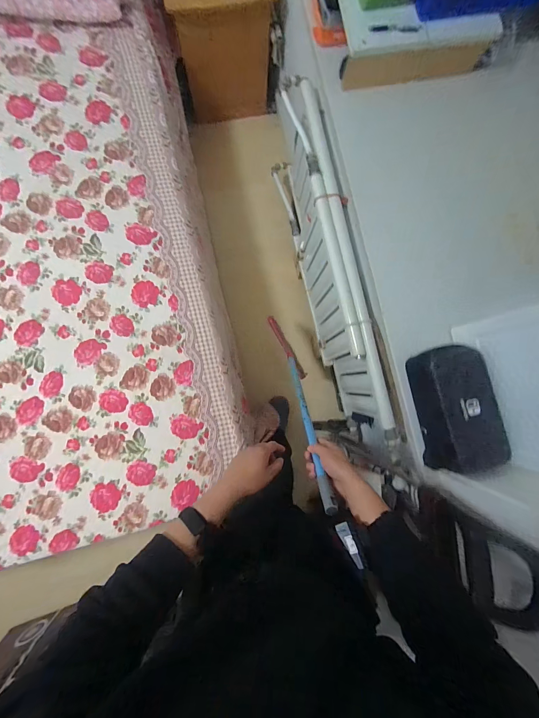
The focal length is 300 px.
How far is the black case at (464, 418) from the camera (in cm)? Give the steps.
Endpoints: (445, 345), (470, 475)
Physical size ≈ 32.6 cm
Apparent size = sqrt((470 - 445)^2 + (475 - 345)^2) = 132 px
Depth = focal length * physical size / apparent size = 300 * 32.6 / 132 = 74.1 cm
